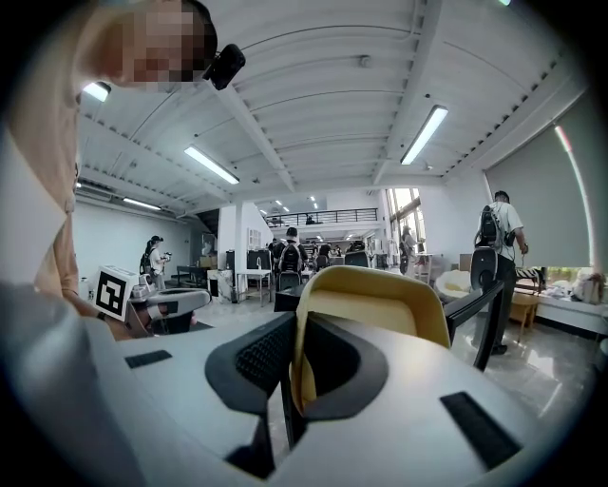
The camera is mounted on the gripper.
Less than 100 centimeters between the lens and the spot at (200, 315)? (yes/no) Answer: no
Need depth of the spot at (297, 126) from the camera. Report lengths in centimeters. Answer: 169.9 centimeters
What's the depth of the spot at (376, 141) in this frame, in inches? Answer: 74.1 inches
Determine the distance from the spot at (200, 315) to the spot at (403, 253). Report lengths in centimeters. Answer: 495.5 centimeters
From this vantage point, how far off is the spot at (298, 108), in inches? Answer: 54.8 inches
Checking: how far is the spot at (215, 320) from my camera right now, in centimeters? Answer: 225.9 centimeters
